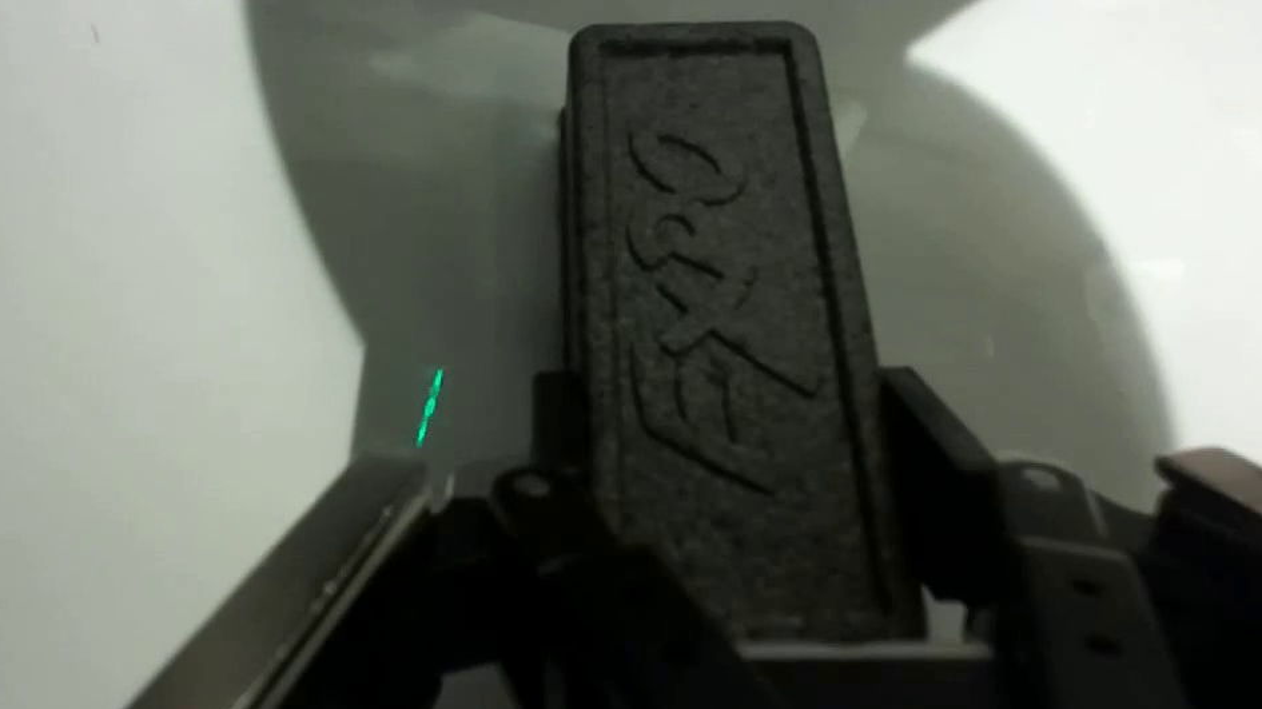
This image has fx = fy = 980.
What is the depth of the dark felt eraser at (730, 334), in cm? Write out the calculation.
Real size: about 4.9 cm
Opposite edges: (566, 363), (867, 311)
Size in the image = sqrt((867 - 566)^2 + (363 - 311)^2) = 305 px
Distance from the camera = focal length * real size / size in the image = 980 * 4.9 / 305 = 15.7 cm
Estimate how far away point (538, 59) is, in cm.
23.6
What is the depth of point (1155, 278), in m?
0.213
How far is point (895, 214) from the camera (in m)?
0.218
